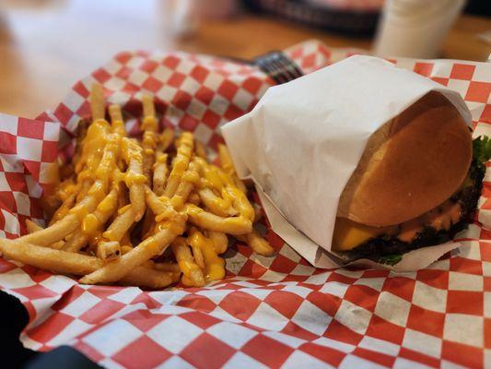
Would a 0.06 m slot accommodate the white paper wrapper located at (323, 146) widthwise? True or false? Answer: False.
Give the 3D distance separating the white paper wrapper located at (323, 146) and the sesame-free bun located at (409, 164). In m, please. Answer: 0.051
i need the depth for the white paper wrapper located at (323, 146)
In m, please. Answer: 0.387
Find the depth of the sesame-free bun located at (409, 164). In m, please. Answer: 0.381
